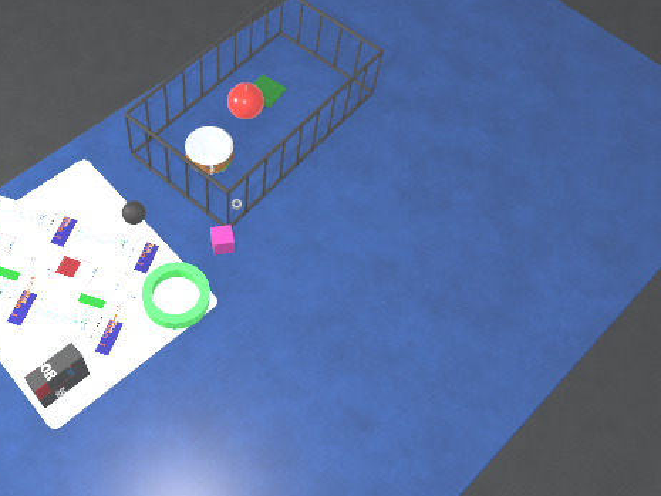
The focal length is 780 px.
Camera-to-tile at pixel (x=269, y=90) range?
1.45 m.
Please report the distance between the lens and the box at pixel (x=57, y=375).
1.07 m.
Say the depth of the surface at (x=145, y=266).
1.25 m.
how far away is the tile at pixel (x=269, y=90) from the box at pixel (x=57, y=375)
0.67 m.
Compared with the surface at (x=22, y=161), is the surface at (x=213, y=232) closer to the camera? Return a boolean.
True
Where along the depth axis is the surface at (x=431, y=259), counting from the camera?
1.32 m.
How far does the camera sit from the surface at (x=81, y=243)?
1.25 m.
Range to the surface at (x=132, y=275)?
1.24 m.
